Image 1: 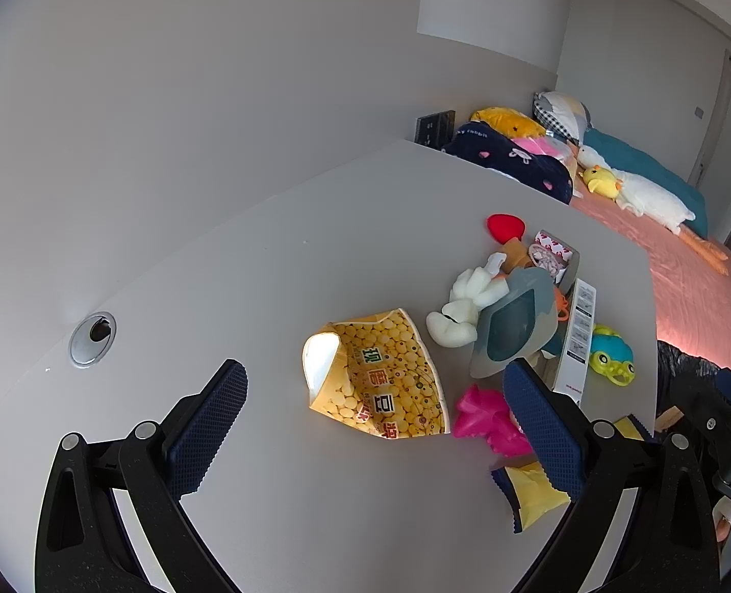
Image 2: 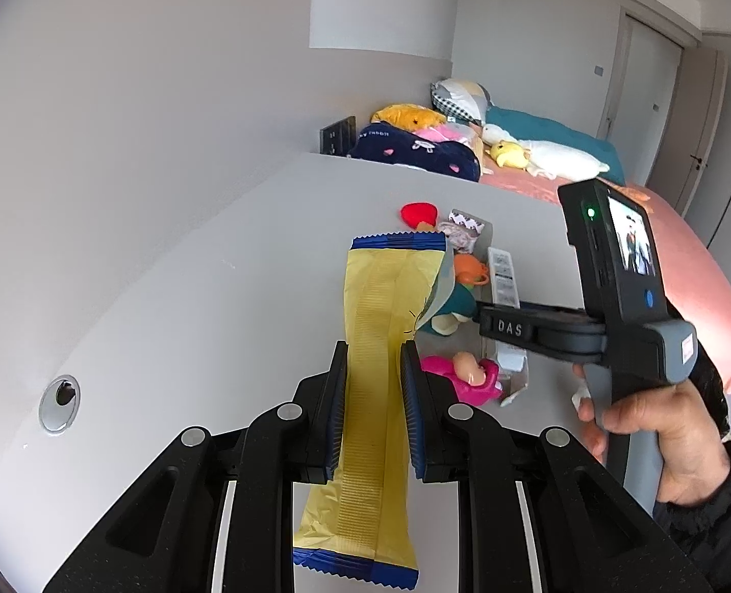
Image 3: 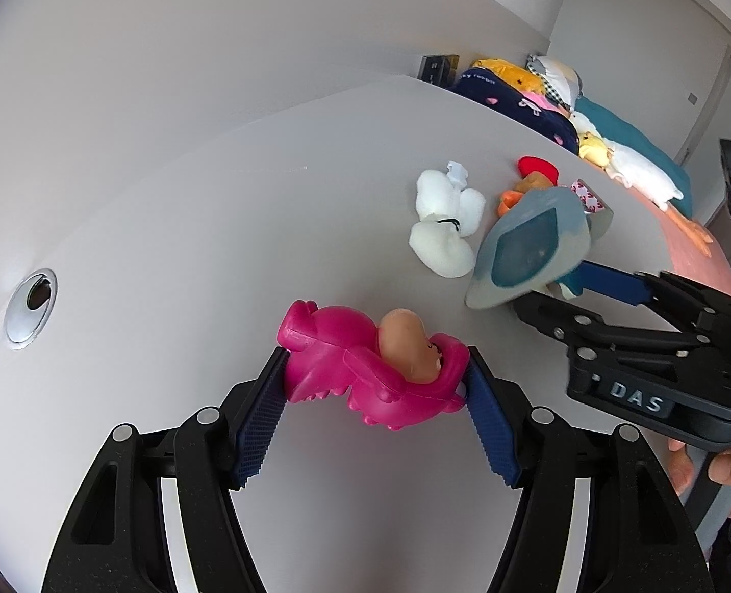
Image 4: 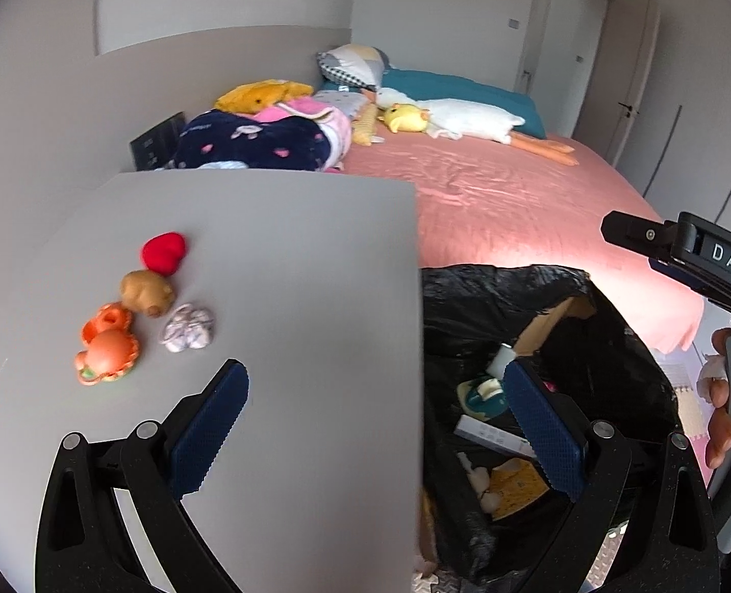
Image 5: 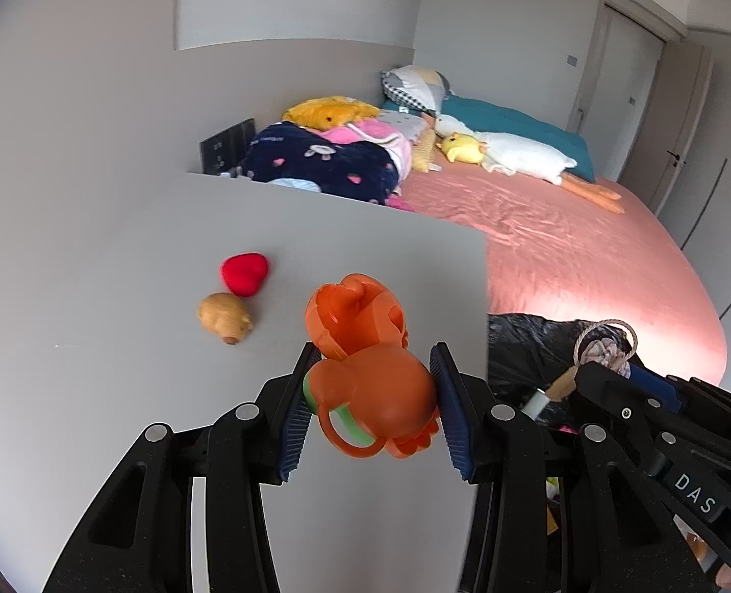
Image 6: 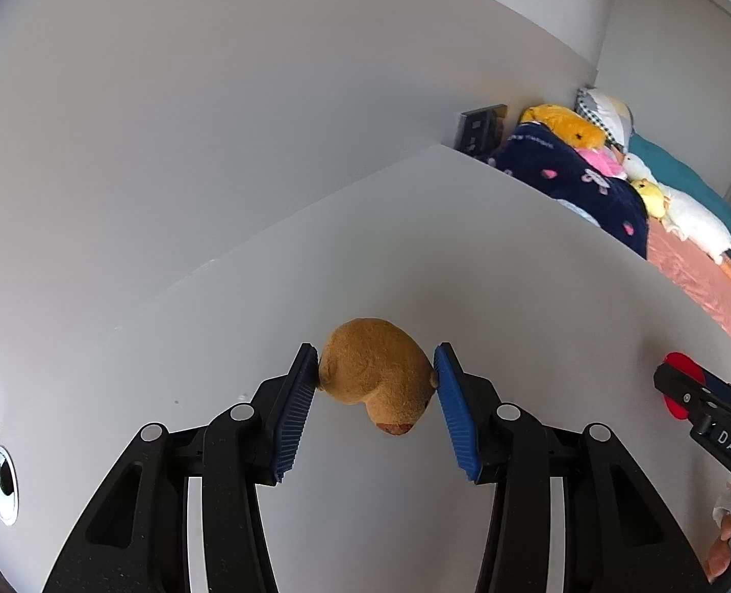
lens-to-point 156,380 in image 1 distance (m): 0.197
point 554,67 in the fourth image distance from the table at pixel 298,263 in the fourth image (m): 4.474
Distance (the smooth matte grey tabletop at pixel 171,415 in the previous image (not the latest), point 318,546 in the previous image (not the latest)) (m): 0.137
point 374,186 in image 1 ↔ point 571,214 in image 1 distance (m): 0.312
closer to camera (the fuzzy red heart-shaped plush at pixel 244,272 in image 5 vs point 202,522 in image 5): point 202,522 in image 5
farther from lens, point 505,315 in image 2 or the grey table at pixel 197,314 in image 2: grey table at pixel 197,314 in image 2
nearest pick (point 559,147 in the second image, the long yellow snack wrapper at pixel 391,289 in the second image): long yellow snack wrapper at pixel 391,289 in the second image
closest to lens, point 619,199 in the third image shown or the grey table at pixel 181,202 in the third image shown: grey table at pixel 181,202 in the third image shown
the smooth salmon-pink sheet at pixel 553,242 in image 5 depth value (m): 0.937
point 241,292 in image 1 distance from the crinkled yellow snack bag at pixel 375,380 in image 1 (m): 0.148
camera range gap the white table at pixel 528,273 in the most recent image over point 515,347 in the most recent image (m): 0.042
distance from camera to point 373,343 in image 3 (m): 0.102
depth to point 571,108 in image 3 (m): 1.243
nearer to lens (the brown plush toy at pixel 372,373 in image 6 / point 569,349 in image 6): brown plush toy at pixel 372,373 in image 6
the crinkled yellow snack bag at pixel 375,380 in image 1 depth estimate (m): 0.192
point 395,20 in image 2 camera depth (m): 0.722
